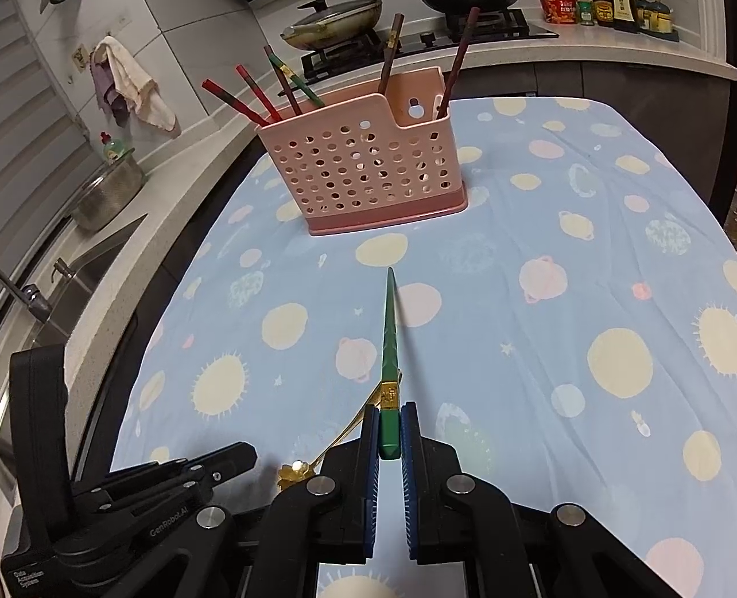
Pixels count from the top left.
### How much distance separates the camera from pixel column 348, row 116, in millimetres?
288mm.

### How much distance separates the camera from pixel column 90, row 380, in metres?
0.345m.

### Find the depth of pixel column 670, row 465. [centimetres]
14.0cm.

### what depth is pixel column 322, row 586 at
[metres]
0.169m.

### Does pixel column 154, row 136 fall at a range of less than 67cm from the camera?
Nope.

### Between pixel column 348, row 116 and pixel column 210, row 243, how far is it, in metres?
0.312m.

